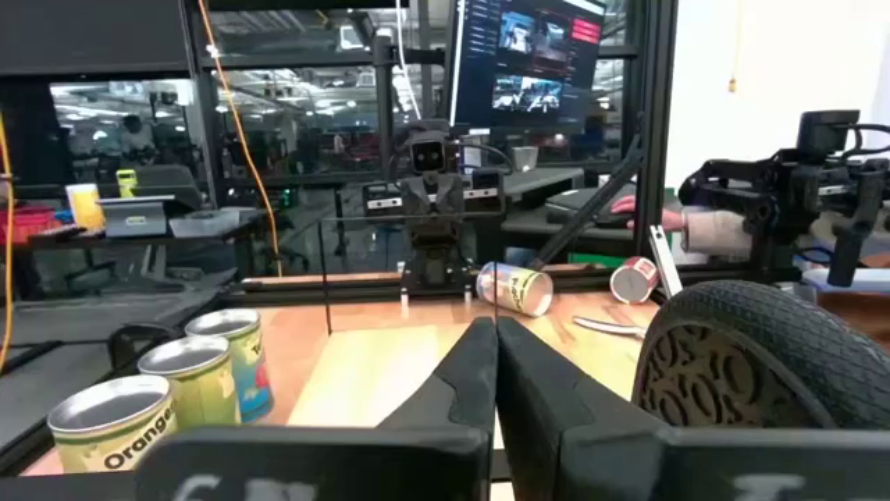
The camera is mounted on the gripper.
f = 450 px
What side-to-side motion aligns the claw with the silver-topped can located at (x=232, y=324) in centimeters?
22.4cm to the left

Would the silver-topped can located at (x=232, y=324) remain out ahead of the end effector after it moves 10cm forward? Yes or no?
yes

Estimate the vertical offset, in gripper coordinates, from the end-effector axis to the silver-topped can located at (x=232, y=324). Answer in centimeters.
15.9cm down

